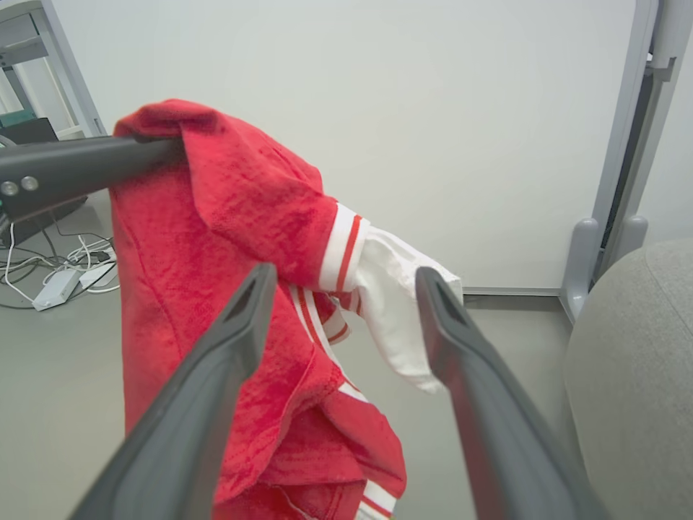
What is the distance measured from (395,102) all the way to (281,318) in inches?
21.21

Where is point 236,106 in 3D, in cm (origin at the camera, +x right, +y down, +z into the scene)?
(-20.6, -28.6, 65.0)

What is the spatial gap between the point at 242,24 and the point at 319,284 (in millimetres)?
595

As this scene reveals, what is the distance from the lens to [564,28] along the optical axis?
487 mm

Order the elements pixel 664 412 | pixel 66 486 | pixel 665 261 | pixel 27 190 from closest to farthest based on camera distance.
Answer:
pixel 27 190 < pixel 664 412 < pixel 665 261 < pixel 66 486

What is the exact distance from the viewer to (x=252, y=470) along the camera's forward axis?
0.143 meters

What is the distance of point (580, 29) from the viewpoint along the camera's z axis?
0.484 m

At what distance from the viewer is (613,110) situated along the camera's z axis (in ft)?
1.743

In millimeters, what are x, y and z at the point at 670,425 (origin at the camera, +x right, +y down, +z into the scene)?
(254, 130, 262)

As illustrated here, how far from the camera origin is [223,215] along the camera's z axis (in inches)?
5.27

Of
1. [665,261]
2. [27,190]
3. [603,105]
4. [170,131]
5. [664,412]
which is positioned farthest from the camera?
[603,105]

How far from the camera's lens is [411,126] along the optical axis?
1.991ft

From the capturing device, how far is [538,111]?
55.4 cm

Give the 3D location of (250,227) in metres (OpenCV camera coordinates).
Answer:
(-0.039, -0.013, 0.140)

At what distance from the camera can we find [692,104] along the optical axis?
0.504 meters

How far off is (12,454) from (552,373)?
1047 mm

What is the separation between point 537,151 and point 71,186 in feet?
2.118

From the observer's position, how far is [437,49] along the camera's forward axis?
1.757 ft

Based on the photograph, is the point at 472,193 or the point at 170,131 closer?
the point at 170,131

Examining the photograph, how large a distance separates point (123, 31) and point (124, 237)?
2.278 ft

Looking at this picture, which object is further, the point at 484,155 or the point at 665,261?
the point at 484,155

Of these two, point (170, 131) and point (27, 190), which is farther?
point (170, 131)
